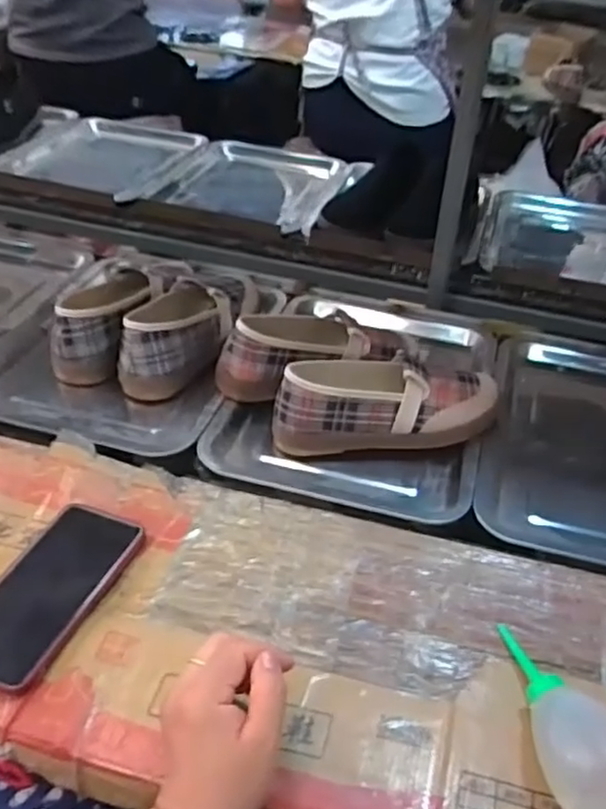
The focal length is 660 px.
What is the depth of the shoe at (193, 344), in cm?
75.7
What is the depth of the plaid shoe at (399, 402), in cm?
66.6
